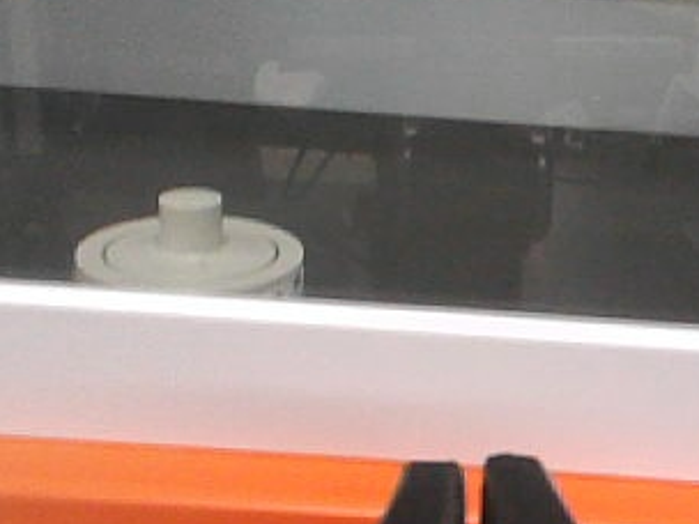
Compared with the glassware at column 187, row 244, is point column 19, row 350 closer to the camera?
Yes
Compared with point column 677, row 502, is point column 566, row 134 closer to the camera?
No
Compared with point column 286, row 19, is the orange bar at column 79, row 509 closer to the camera?
Yes
What distance is point column 74, row 474 from the camera at (cm)? Use a full sentence.
Seen from the camera, point column 74, row 474 lies at a depth of 26.7 cm.
Range to point column 396, row 391 (cm)? Use a full sentence.
Measured from the camera, point column 396, row 391 is 26.6 cm away.
Need depth of point column 695, row 389 from the camera. I need it in cm. Use a full sentence.
Point column 695, row 389 sits 25.7 cm from the camera.
Say how far the orange bar at column 79, row 509 is from the glassware at column 187, row 244. I need it in cm. Use a full sentence.
Measured point to point, the orange bar at column 79, row 509 and the glassware at column 187, row 244 are 15.7 cm apart.
